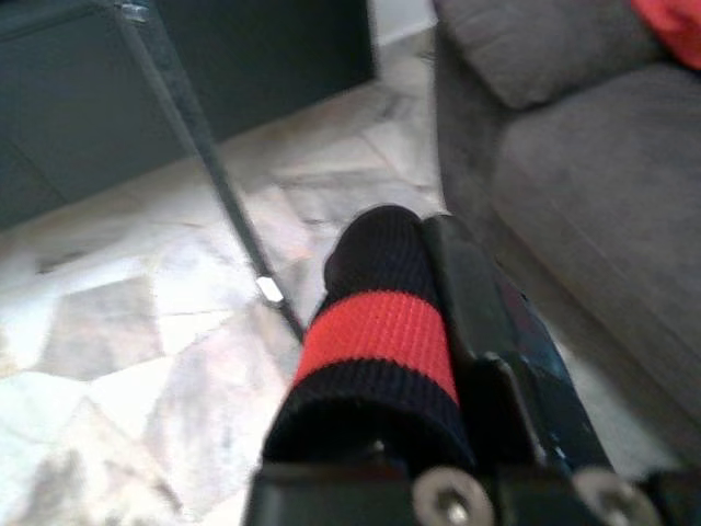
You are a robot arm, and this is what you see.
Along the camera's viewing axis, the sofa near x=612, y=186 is 49.0 centimetres out.
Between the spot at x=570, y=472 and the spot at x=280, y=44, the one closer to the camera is the spot at x=570, y=472.
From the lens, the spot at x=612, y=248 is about 49.2 centimetres away.
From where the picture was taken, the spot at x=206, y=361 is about 89.8 centimetres away.
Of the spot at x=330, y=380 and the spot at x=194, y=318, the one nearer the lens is the spot at x=330, y=380.
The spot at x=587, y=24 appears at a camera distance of 52.5 centimetres.
